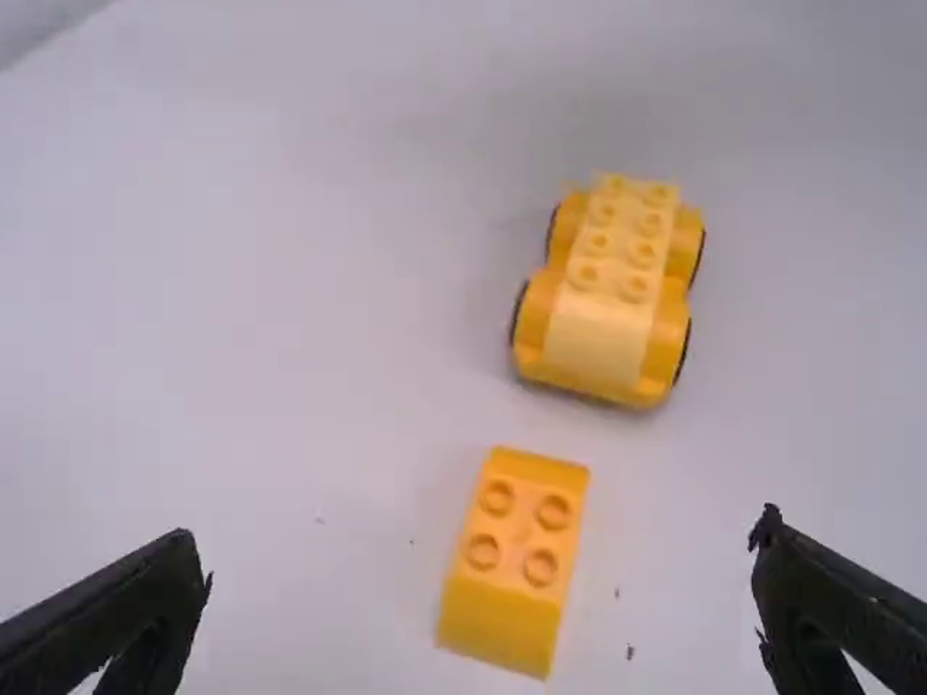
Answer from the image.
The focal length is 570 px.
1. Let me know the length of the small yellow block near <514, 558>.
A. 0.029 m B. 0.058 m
B.
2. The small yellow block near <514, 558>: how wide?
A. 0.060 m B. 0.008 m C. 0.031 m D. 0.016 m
C.
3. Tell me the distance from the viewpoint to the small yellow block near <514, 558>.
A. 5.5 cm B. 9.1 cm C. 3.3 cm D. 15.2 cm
D.
